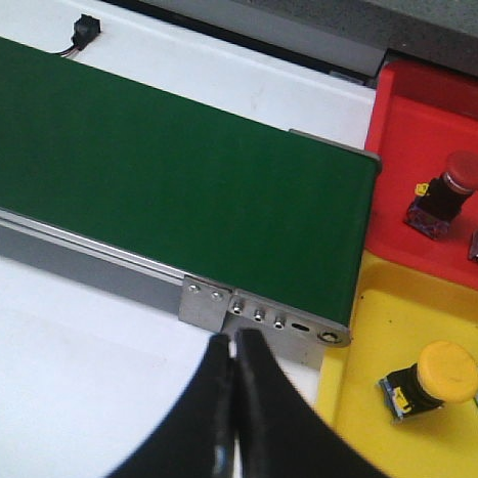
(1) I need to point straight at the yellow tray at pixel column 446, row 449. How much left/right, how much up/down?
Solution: Right by 143 mm and down by 190 mm
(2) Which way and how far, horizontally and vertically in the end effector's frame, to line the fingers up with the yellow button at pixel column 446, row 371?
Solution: Right by 122 mm and down by 109 mm
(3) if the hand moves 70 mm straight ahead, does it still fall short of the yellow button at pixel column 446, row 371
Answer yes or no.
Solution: Yes
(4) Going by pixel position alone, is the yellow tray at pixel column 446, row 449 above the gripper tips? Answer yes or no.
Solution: No
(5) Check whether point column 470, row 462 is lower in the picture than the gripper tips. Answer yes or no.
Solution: Yes
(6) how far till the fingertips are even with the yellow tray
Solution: 178 mm
